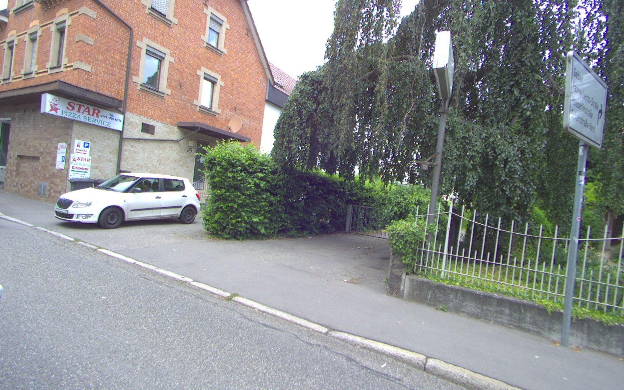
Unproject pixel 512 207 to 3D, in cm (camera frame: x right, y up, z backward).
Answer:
(468, -28, -770)

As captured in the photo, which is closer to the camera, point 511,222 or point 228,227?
point 511,222

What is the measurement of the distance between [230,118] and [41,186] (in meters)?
8.75

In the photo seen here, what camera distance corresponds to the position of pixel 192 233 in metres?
9.20

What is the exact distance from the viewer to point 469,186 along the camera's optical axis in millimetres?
7765

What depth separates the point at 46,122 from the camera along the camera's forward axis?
12.7 meters

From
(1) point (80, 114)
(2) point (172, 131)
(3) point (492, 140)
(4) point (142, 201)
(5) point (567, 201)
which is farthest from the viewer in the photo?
(2) point (172, 131)

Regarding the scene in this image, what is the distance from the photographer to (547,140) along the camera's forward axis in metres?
7.28

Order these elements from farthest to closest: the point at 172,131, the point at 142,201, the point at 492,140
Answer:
the point at 172,131 > the point at 142,201 > the point at 492,140

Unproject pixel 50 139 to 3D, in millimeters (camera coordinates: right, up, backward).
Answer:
(-9849, 2013, -12507)

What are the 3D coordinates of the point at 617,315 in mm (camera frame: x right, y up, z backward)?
(3835, -1462, -4105)

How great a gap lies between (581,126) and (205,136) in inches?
613

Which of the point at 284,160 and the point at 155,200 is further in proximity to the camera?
the point at 155,200

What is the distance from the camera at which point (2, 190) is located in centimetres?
1450

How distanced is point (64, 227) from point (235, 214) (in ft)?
14.2

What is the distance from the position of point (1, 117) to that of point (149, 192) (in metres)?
11.3

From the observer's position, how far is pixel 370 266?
310 inches

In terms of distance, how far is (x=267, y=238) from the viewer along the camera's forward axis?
9811mm

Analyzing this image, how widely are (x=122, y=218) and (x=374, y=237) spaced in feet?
29.9

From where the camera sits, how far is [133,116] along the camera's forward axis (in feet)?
44.1

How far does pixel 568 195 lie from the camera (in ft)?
27.1

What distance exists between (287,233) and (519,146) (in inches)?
268

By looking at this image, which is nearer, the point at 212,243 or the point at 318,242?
the point at 212,243
